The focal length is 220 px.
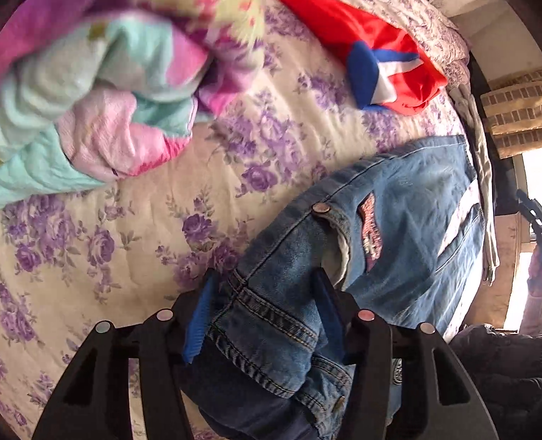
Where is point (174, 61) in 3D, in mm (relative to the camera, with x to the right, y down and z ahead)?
(-34, -57, 57)

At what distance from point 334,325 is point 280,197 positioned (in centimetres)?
8.1

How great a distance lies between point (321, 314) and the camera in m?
0.092

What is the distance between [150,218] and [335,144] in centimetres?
14.2

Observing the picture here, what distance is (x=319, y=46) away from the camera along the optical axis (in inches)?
6.40

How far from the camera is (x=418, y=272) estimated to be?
6.68 inches

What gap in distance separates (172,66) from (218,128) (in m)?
0.053

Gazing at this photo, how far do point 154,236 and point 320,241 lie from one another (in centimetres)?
8.5

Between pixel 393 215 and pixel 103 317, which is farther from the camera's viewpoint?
pixel 393 215

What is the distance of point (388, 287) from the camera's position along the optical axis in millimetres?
157

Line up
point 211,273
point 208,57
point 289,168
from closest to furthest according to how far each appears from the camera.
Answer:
point 208,57 → point 211,273 → point 289,168

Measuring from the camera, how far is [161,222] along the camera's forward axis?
0.098 meters

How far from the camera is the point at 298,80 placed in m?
0.146

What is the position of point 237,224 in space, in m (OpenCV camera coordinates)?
(-0.018, 0.003, 0.116)

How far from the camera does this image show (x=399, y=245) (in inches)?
6.39

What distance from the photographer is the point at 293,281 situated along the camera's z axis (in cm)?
10.1

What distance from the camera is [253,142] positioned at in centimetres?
12.3

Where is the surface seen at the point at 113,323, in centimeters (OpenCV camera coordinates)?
(-8.3, 5.5, 8.4)

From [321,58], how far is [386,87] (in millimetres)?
67

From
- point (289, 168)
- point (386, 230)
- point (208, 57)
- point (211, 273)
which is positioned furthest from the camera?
point (386, 230)

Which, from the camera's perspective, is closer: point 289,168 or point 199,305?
point 199,305

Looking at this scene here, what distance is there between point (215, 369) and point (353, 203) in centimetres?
12.3

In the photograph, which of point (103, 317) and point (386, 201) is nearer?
point (103, 317)
